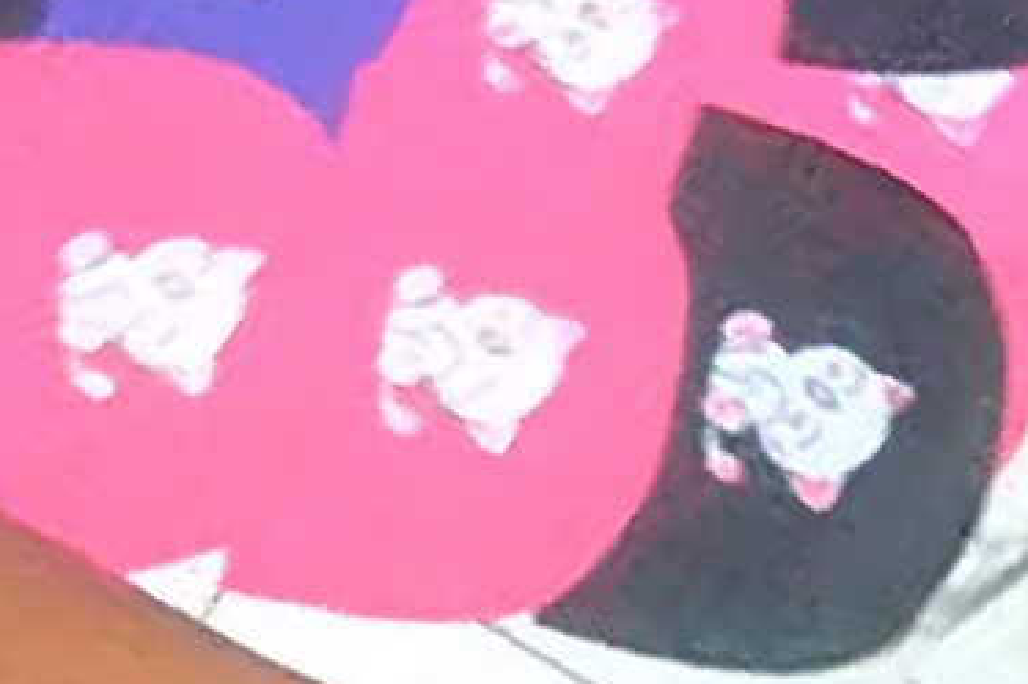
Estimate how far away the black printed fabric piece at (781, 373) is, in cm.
105.2
